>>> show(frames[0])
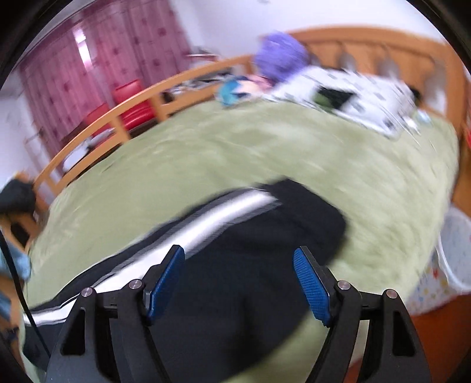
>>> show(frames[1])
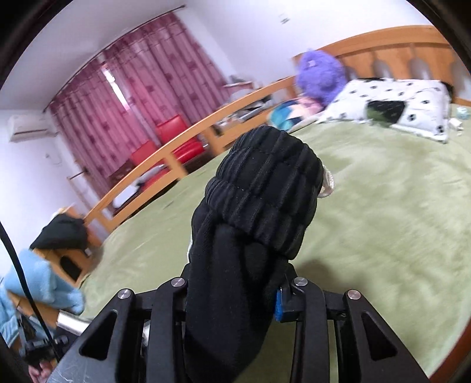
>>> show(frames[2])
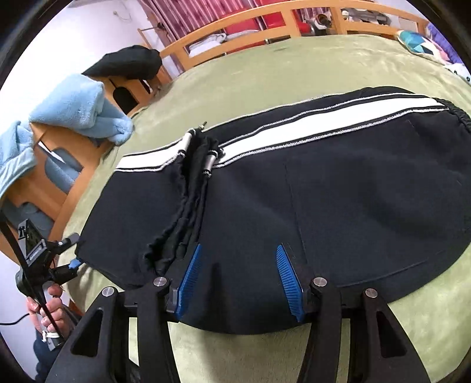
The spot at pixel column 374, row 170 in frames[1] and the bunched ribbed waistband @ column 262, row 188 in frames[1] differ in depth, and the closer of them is the bunched ribbed waistband @ column 262, row 188 in frames[1].
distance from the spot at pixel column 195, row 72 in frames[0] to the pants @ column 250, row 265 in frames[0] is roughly one hundred fourteen centimetres
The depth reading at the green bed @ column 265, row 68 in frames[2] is forty-eight centimetres.
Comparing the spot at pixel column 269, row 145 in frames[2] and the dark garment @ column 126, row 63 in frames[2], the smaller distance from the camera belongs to the spot at pixel column 269, row 145 in frames[2].
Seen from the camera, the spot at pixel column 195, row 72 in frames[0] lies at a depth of eighty-nine centimetres.
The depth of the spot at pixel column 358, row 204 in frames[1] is thirty-two centimetres.
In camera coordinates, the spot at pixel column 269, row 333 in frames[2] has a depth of twelve centimetres.
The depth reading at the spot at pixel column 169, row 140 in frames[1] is two hundred three centimetres.
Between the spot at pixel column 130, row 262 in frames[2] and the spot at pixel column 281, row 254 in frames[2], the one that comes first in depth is the spot at pixel column 281, row 254 in frames[2].
